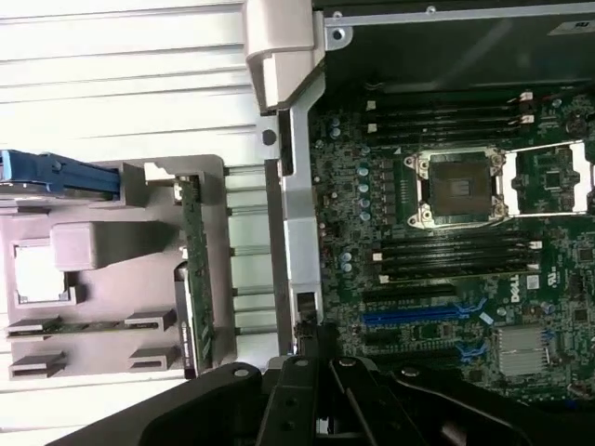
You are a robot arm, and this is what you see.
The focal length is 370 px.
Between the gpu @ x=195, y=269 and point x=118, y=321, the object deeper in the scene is point x=118, y=321.
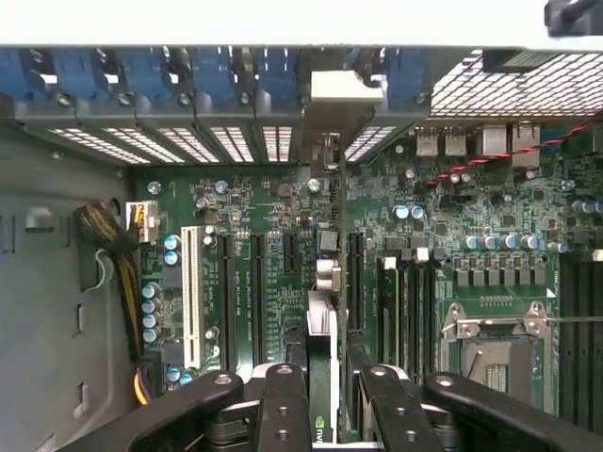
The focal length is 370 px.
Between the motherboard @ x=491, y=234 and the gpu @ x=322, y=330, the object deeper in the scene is the motherboard.
